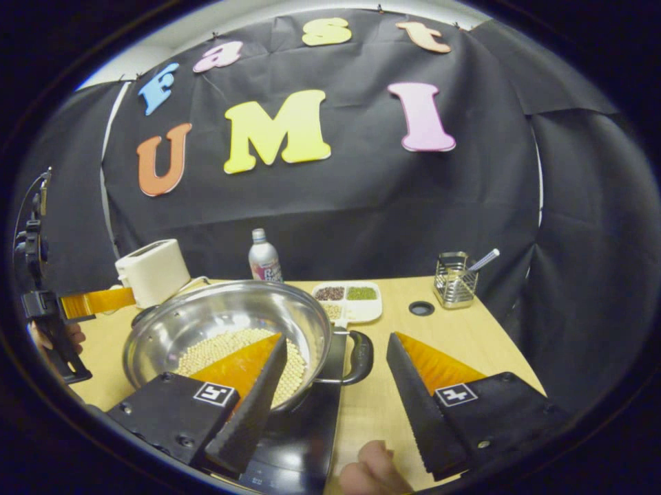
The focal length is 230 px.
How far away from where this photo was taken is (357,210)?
0.649 metres

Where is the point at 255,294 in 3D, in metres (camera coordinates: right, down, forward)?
(-0.119, 0.085, 0.333)

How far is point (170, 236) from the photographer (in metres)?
0.740

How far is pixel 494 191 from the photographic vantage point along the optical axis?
1.810 ft

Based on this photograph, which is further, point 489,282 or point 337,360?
point 489,282

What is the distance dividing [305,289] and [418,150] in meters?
0.555

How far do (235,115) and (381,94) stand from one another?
49.3 cm

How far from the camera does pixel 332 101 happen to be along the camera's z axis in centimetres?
55.3

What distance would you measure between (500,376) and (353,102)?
755 millimetres

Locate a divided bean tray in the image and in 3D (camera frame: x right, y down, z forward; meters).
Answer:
(351, 302), at (0.045, 0.134, 0.465)

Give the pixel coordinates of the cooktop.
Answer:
[299, 440]

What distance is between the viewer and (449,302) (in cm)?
39.6

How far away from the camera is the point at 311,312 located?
0.273m

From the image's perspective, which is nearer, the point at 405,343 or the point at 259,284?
the point at 405,343

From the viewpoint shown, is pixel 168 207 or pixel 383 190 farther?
pixel 168 207

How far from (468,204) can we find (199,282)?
92.3 cm

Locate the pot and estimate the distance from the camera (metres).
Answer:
[217, 320], 0.319 metres

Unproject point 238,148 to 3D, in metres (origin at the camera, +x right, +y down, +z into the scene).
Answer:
(-0.308, -0.376, 0.629)

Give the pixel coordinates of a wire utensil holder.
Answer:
(455, 278)

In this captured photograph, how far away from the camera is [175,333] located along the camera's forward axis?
26.9cm

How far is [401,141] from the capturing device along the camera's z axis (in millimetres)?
564
